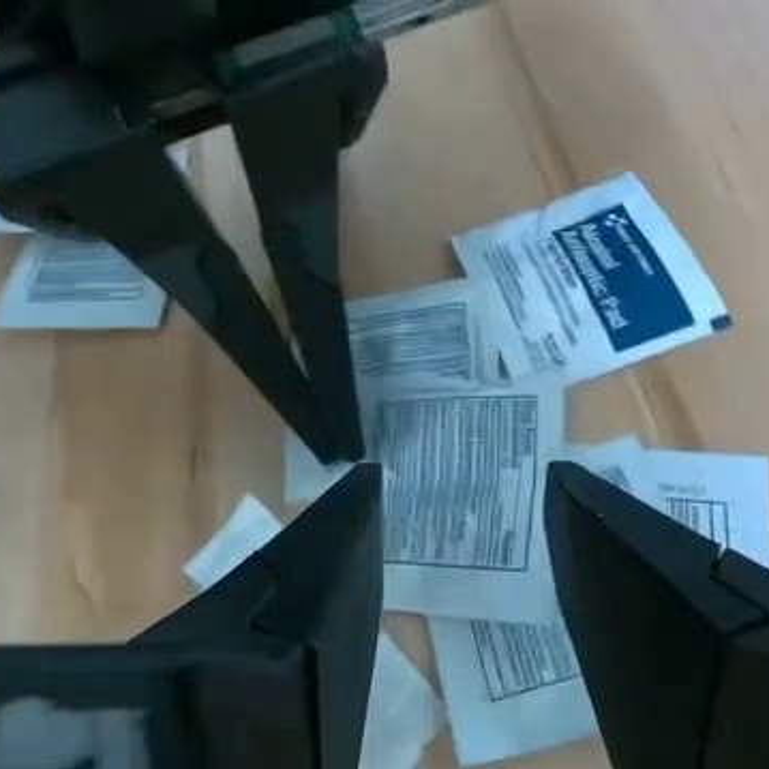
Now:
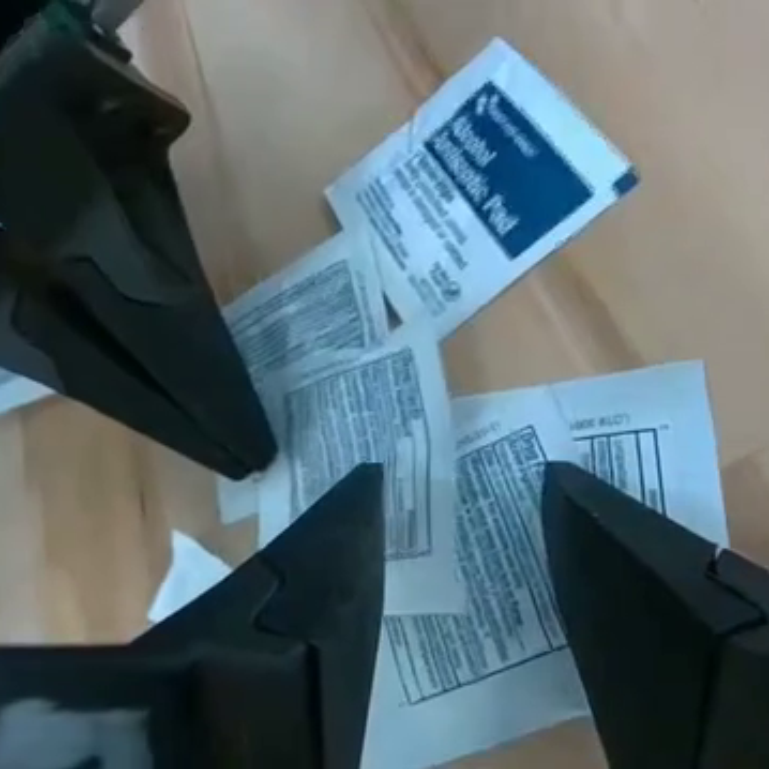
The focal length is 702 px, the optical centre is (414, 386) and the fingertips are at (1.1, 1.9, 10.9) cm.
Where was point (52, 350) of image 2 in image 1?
[218, 295]
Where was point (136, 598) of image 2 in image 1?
[169, 550]
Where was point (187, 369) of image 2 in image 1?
[329, 352]
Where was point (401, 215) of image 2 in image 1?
[526, 284]
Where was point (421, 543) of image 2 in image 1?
[517, 561]
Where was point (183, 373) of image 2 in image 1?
[324, 355]
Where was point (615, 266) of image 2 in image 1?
[702, 384]
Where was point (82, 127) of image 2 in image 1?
[342, 123]
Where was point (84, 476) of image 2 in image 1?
[128, 418]
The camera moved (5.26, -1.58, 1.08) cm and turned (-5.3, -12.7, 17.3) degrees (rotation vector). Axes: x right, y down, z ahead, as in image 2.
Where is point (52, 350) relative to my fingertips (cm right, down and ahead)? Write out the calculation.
Same point in image 1: (218, 295)
Lens distortion: small
With the camera's turn undone = (218, 295) rotated by (5.3, 12.7, -17.3) degrees = (348, 272)
Disparity in x = 348 - 52 = 296 px
Pixels from centre = 348 - 414 = -66 px
Depth = (focal length * move right - pixels from centre * move ahead) / disparity = (702 * 5.26 - (-66) * 1.08) / 296 = (3692.52 - (-71.28)) / 296 = 3763.8 / 296 = 12.7 cm
Right of the camera = (x - centre x) * depth / focal length = (52 - 414) * 12.7 / 702 = -6.5 cm
Down from the camera = (y - centre y) * depth / focal length = (350 - 386) * 12.7 / 702 = -0.7 cm
Offset = (right, down, depth) - fingertips = (-6.5, -0.7, 12.7) - (1.1, 1.9, 10.9) = (-7.6, -2.6, 1.8) cm
Is that point where the fingertips would close? no
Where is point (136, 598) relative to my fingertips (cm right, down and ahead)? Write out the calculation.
Same point in image 1: (169, 550)
Lens distortion: small
With the camera's turn undone = (169, 550) rotated by (5.3, 12.7, -17.3) degrees = (380, 517)
Disparity in x = 380 - 136 = 244 px
Pixels from centre = 380 - 414 = -34 px
Depth = (focal length * move right - pixels from centre * move ahead) / disparity = (702 * 5.26 - (-34) * 1.08) / 244 = (3692.52 - (-36.72)) / 244 = 3729.24 / 244 = 15.3 cm
Right of the camera = (x - centre x) * depth / focal length = (136 - 414) * 15.3 / 702 = -6.1 cm
Down from the camera = (y - centre y) * depth / focal length = (598 - 386) * 15.3 / 702 = 4.6 cm
Offset = (right, down, depth) - fingertips = (-6.1, 4.6, 15.3) - (1.1, 1.9, 10.9) = (-7.2, 2.7, 4.4) cm
Is that point where the fingertips would close? no
